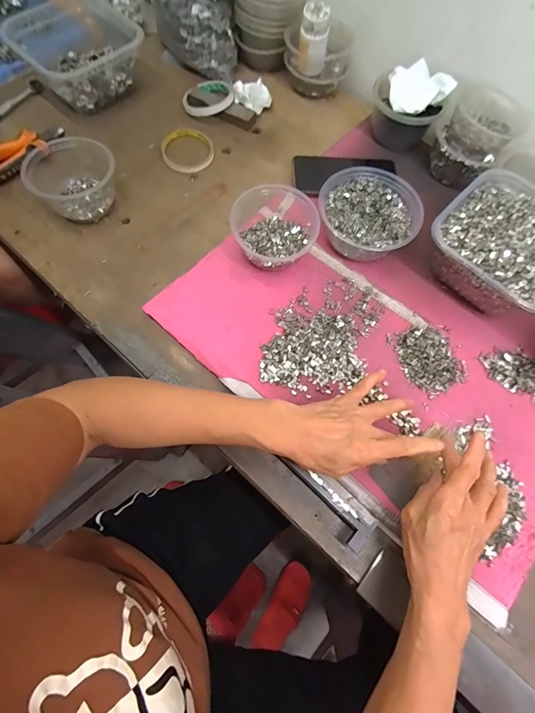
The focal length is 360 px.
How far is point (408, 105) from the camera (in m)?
0.509
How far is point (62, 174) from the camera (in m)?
0.474
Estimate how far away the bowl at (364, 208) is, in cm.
49.5
